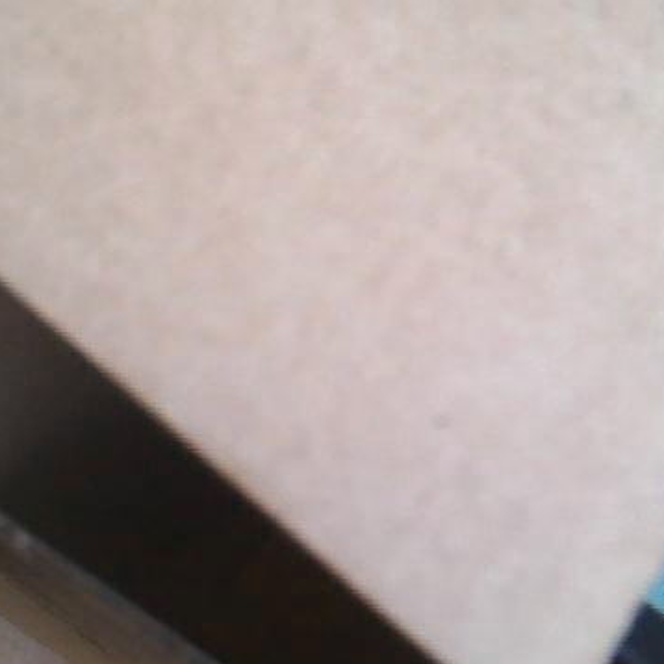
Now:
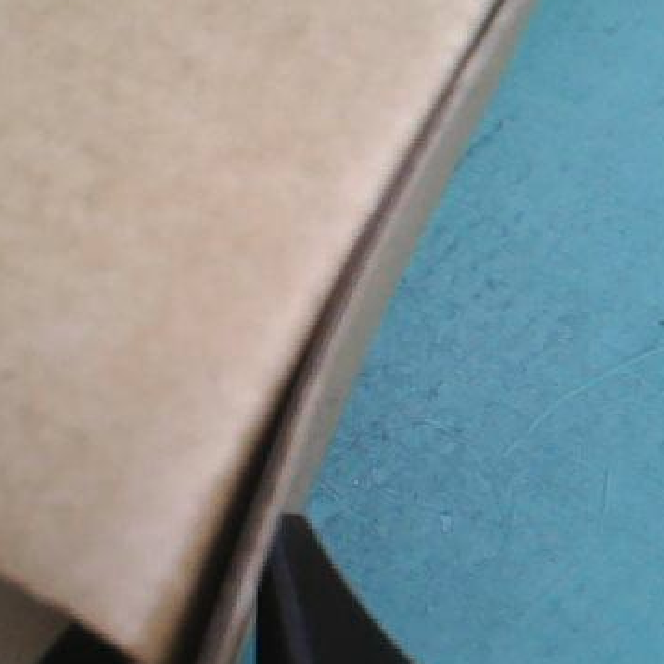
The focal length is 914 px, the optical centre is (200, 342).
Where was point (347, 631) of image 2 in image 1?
on the gripper
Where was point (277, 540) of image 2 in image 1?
on the gripper
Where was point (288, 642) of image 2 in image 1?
on the gripper
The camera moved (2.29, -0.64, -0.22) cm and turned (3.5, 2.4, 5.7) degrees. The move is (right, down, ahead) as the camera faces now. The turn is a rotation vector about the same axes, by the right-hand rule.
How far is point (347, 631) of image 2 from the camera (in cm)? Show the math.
Match in image 1: it moves with the camera, so can't triangulate
Depth ≈ 9.1 cm
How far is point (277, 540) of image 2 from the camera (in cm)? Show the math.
Match in image 1: it moves with the camera, so can't triangulate
Depth ≈ 10.9 cm
